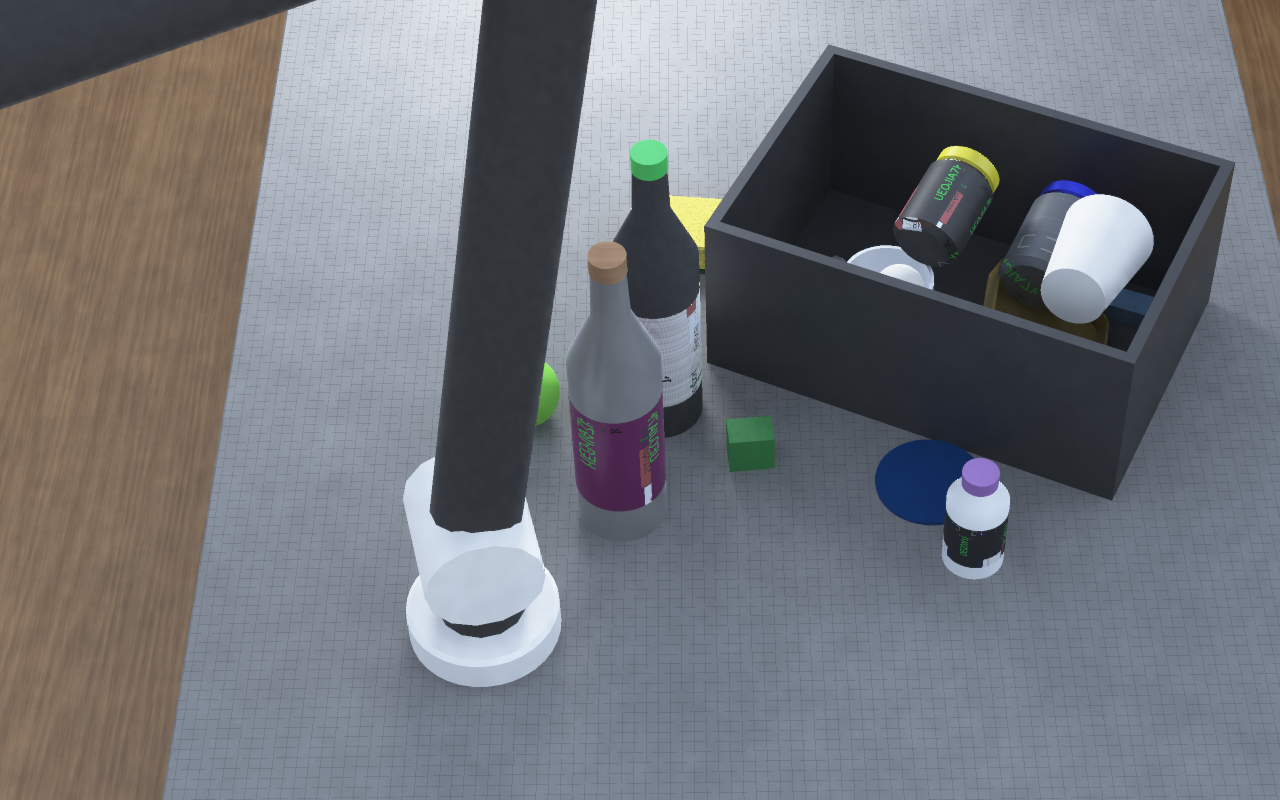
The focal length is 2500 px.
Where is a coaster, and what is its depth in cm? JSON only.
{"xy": [919, 479], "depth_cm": 213.5}
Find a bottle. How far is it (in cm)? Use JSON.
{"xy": [664, 284], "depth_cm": 204.3}
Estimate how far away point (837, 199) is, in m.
2.372
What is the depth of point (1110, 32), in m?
2.526
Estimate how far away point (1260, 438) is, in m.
2.157
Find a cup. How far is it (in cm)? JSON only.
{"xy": [1095, 257], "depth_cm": 204.7}
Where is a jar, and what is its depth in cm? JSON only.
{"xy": [946, 206], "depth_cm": 212.2}
